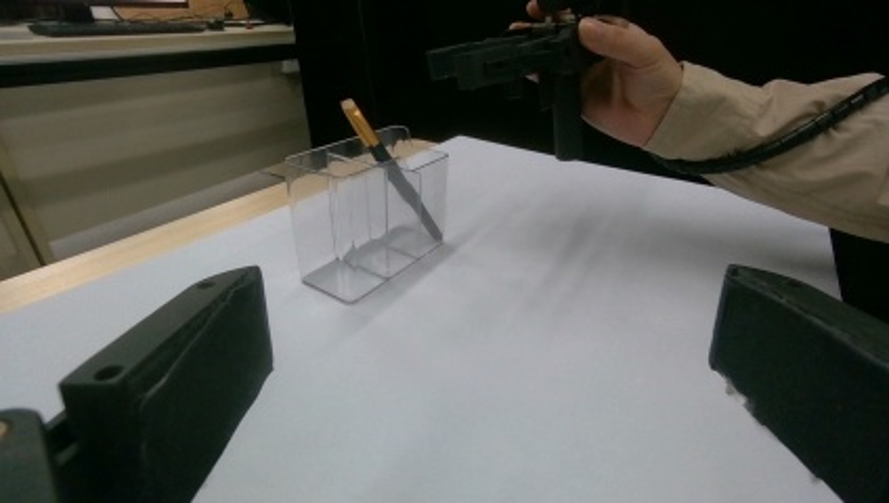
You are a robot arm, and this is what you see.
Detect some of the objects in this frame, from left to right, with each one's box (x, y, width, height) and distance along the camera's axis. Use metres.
1. black computer keyboard: [27, 21, 178, 17]; 1.321 m
2. clear plastic pen holder: [285, 126, 164, 176]; 0.314 m
3. black and gold pen: [342, 99, 100, 142]; 0.362 m

